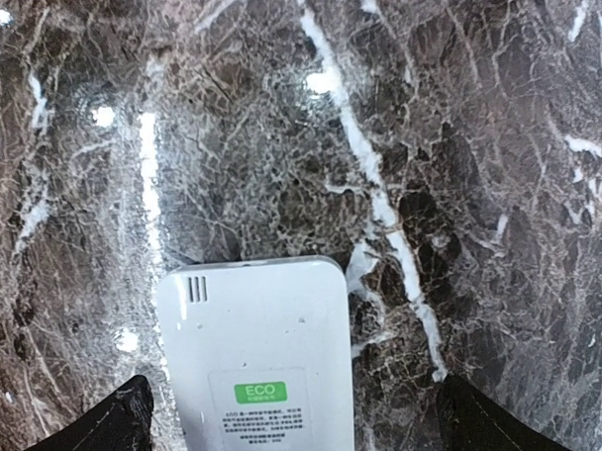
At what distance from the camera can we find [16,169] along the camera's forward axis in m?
0.103

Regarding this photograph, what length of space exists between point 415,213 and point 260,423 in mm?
82

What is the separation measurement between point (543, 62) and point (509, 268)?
0.089 m

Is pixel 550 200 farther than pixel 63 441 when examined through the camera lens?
Yes

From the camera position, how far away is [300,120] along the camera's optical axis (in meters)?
0.106

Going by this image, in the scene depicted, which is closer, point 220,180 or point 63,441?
point 63,441

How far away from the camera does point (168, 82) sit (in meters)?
0.105

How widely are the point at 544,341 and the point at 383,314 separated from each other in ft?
0.245

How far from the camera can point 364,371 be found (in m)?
0.107

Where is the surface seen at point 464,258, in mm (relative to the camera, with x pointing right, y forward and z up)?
(57, 108, -11)

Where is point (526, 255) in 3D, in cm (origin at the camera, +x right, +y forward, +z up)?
(8.5, 10.8, -1.1)

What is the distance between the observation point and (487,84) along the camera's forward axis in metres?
0.107

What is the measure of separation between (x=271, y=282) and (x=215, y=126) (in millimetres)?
54

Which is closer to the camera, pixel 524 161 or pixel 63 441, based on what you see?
pixel 63 441

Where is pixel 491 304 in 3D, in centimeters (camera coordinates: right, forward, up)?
(6.9, 10.8, -2.8)

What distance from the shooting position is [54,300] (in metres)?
0.104

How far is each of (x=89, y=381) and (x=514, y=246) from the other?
6.66 inches

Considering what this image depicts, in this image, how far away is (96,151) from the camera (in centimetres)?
10.4

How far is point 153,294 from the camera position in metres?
0.105

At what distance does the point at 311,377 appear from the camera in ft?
0.292

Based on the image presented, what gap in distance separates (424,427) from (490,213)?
84 mm
